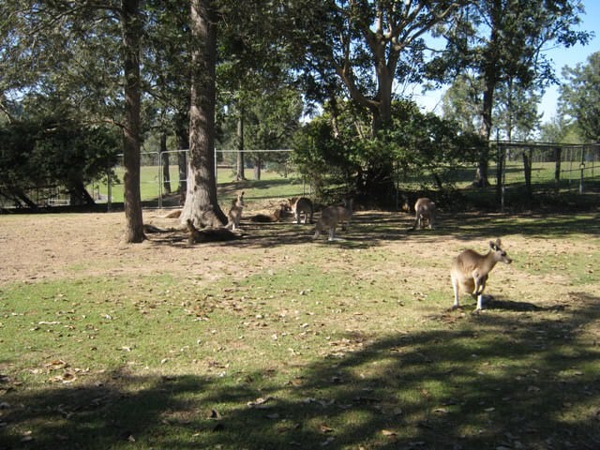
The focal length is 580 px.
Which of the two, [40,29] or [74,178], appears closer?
[40,29]

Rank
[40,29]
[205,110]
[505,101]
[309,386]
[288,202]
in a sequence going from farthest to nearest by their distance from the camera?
[505,101] → [288,202] → [205,110] → [40,29] → [309,386]

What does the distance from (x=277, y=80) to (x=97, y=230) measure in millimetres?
9629

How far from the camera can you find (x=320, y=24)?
21.3 m

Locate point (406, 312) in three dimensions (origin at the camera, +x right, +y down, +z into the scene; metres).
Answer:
(1.66, 1.36, 8.99)

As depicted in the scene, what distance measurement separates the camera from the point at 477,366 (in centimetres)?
656

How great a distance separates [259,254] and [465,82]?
41.6m

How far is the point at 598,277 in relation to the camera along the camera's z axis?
36.7 ft

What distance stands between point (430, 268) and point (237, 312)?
5012mm

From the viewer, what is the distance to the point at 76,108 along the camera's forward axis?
46.2ft

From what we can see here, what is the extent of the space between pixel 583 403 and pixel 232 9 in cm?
1300

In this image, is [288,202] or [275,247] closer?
[275,247]

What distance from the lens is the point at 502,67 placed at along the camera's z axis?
78.2 ft

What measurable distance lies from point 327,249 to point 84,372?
8.82m

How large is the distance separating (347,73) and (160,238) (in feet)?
36.3

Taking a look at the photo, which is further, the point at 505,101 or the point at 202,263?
the point at 505,101

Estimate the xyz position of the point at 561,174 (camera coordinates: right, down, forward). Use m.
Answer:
(17.15, -3.29, 37.94)

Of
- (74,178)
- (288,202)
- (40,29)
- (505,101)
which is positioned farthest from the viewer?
(505,101)

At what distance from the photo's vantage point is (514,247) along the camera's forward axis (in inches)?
583

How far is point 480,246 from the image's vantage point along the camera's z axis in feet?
49.2

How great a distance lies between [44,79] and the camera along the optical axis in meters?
13.9

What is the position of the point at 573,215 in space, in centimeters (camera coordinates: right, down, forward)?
(1033, -37, 2184)

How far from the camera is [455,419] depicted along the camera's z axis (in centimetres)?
519
